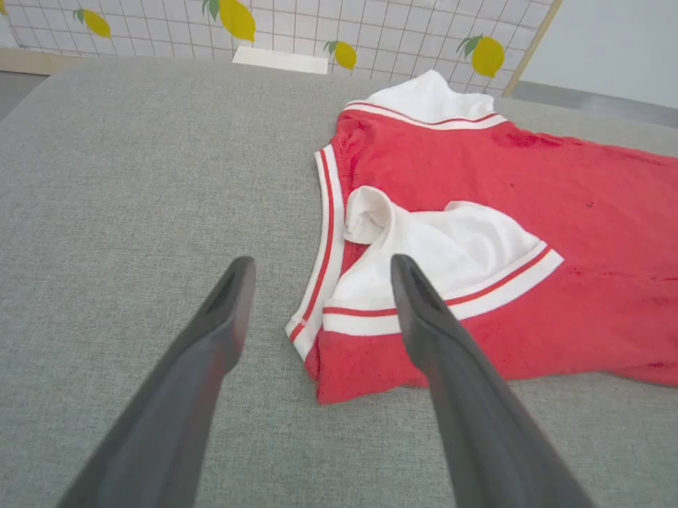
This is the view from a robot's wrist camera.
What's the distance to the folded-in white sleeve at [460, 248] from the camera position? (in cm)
21.9 centimeters
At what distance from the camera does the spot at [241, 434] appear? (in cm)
16.6 centimeters
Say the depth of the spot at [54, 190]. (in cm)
23.1 centimeters
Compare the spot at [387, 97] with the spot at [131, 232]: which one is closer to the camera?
the spot at [131, 232]
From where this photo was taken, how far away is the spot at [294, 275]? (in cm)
21.7 centimeters
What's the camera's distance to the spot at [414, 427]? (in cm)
18.3 centimeters
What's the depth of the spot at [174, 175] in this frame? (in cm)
25.0 centimeters
